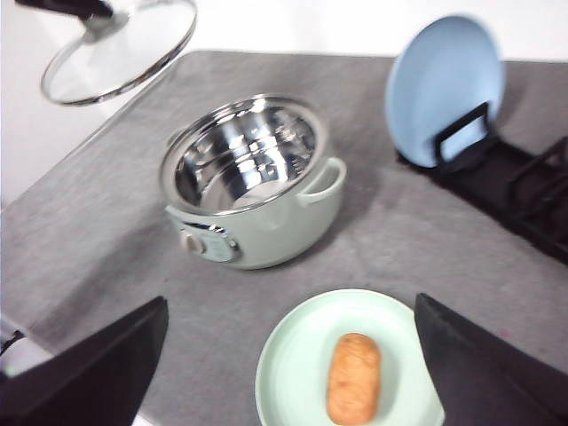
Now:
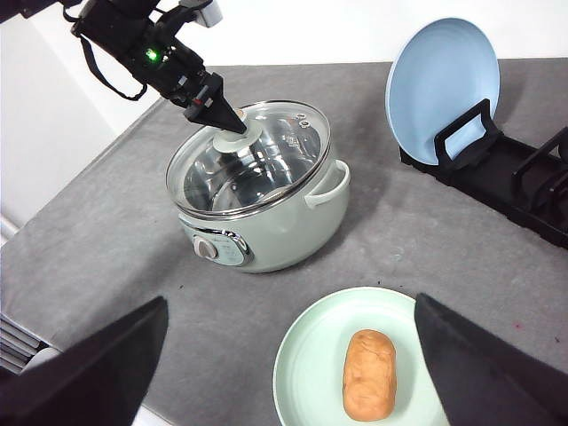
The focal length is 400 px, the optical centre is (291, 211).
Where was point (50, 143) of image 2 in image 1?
[37, 122]
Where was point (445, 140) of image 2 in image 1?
[443, 142]
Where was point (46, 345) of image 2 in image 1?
[23, 335]
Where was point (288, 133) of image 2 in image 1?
[283, 127]
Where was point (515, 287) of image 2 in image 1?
[505, 296]
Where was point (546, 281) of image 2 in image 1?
[536, 292]
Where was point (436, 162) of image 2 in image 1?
[432, 164]
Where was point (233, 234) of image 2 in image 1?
[222, 230]
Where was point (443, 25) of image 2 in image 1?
[448, 23]
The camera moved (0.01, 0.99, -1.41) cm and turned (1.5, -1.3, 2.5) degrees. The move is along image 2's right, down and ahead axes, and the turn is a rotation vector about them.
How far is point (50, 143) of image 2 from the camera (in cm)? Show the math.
Match in image 1: (37, 122)
Lens distortion: small
Without the rotation = (37, 122) rotated by (-1.5, 1.3, -2.5) degrees = (47, 145)
Parallax in x = 47 - 50 = -3 px, too small to triangulate
Depth by eye ~ 150.2 cm
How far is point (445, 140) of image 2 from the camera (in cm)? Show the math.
Match in image 1: (443, 142)
Lens distortion: small
Without the rotation = (443, 142) rotated by (-1.5, 1.3, -2.5) degrees = (450, 145)
Parallax in x = 450 - 445 = 5 px, too small to triangulate
Depth by eye ~ 59.3 cm
